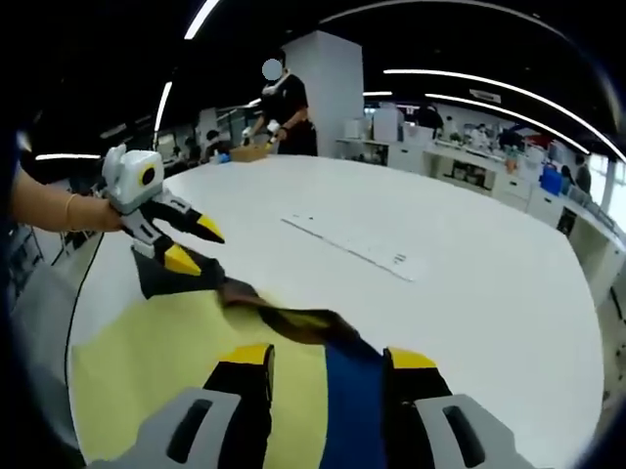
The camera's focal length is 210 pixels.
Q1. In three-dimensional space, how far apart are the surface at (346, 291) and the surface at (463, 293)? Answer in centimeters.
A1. Around 15.6 centimeters, point to point.

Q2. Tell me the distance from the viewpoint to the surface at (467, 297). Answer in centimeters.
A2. The surface at (467, 297) sits about 21.5 centimeters away.

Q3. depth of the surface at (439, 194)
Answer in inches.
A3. 20.9 inches or so.

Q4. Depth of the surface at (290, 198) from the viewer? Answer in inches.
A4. The camera is 20.5 inches from the surface at (290, 198).

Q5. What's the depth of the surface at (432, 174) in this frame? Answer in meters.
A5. 2.110 meters from the camera.

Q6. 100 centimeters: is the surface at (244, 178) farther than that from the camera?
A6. No

